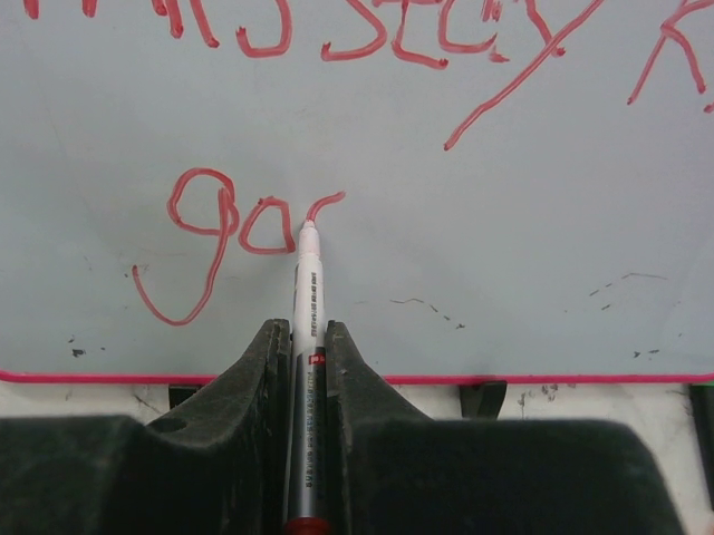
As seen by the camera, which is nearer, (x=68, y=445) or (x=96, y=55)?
(x=68, y=445)

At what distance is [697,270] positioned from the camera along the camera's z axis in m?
0.243

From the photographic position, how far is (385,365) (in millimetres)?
246

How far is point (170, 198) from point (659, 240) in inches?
8.48

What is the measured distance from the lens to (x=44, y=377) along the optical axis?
8.54 inches

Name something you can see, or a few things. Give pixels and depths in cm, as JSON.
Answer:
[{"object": "letter", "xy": [223, 219], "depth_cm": 18.9}, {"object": "red marker", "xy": [307, 301], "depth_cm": 15.0}]

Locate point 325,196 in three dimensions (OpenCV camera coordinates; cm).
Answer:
(-1.3, -2.8, 19.0)

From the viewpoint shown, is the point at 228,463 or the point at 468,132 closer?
the point at 228,463

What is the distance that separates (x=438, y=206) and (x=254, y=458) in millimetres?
146

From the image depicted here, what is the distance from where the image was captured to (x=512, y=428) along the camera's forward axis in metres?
0.036

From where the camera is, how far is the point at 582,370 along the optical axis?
0.273 m

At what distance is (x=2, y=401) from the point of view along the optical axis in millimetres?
235

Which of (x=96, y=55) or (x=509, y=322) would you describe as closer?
(x=96, y=55)

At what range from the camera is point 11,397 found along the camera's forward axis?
0.775 ft

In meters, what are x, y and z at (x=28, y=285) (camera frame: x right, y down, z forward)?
(-0.136, 0.008, 0.190)

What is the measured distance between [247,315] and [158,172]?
0.074 metres

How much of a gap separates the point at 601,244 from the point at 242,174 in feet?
0.531

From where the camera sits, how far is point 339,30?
159mm
